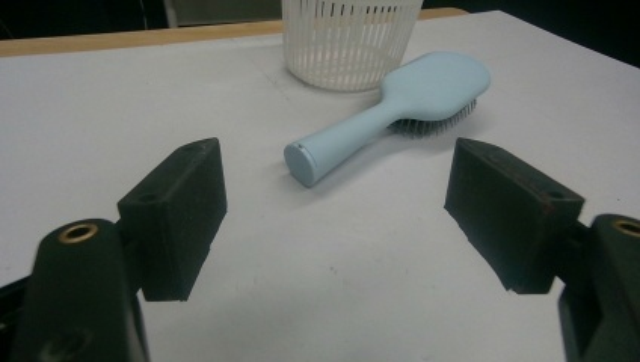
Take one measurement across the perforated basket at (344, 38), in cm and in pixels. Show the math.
True size ~ 11.8 cm
Opposite edges: (284, 45), (405, 45)
Size in pixels = 405 - 284 = 121 px
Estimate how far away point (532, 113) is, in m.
0.35
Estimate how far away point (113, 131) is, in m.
0.24
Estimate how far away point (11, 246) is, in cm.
16.8
